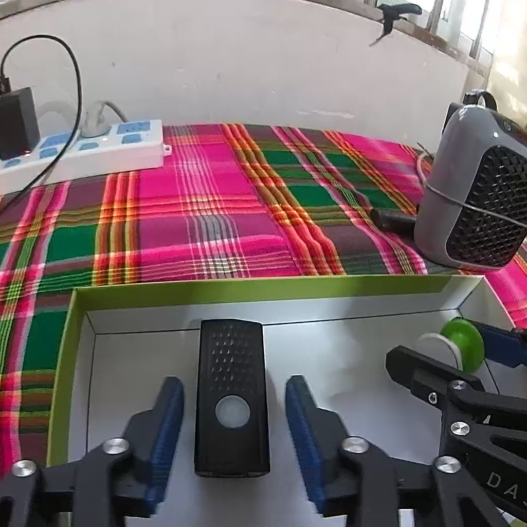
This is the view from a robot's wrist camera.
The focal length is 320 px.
### Is the black remote at (232, 410) narrow enough to fit between gripper fingers opened all the way to 1 cm? Return JSON.
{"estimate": false}

### In the wrist camera's frame, what's the left/right, up/down and forward/back translation from the power strip at (132, 146) to the black remote at (232, 410)? In cm, please. No need to be exact. Use signs: + is right and up and forward. Return JSON.
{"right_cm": 9, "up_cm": -18, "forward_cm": -13}

